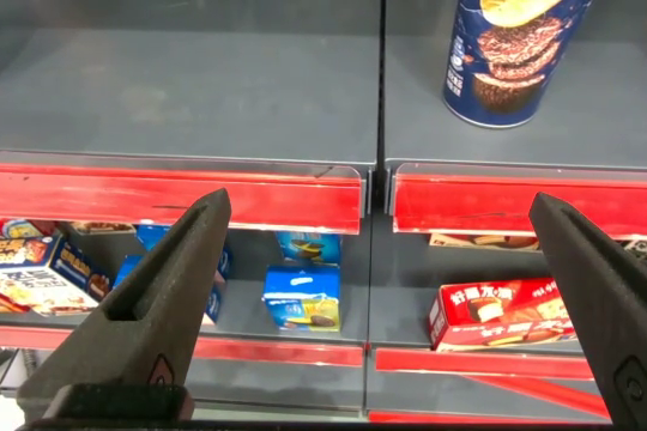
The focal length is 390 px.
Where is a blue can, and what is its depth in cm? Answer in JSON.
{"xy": [513, 34], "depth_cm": 21.2}
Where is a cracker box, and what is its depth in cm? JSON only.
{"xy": [491, 313], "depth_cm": 50.1}
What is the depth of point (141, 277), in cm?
8.6
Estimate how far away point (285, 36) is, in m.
0.327
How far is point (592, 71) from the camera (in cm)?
29.6
